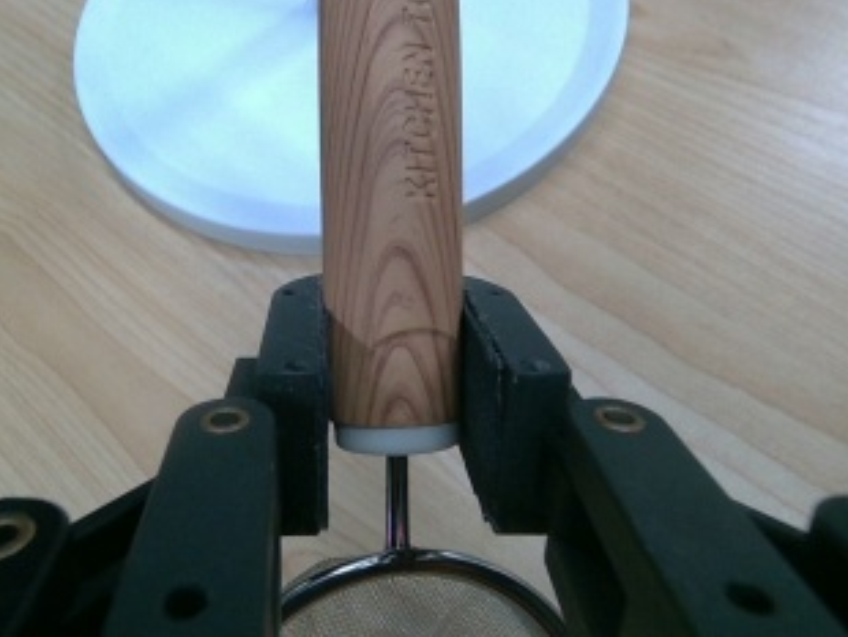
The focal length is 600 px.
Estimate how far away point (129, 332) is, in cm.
19.1
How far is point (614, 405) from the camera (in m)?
0.076
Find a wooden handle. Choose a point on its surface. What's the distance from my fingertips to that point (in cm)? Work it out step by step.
Where the fingertips would meet: at (401, 343), depth ~ 11.2 cm
Wooden handle: at (389, 39), depth ~ 9.0 cm
Ahead = object depth - fingertip depth = 9.0 - 11.2 = -2.2 cm
Right of the fingertips ~ -0.3 cm
Down from the fingertips ~ -4.7 cm
Straight-line distance = sqrt(ahead**2 + right**2 + down**2) = sqrt((-2.2)**2 + (-0.3)**2 + (-4.7)**2) = 5.2 cm
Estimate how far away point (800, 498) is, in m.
0.149
